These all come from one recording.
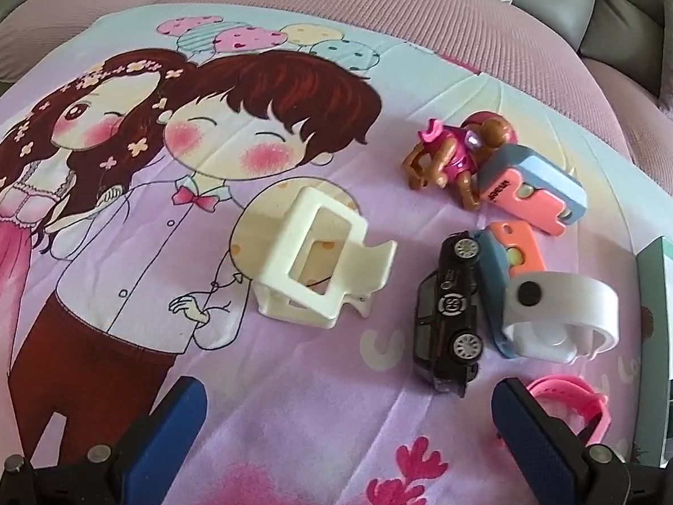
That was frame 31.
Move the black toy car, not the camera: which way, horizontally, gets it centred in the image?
left
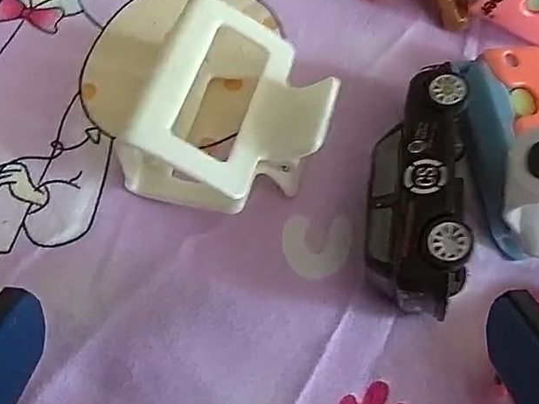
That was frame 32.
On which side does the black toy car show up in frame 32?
right
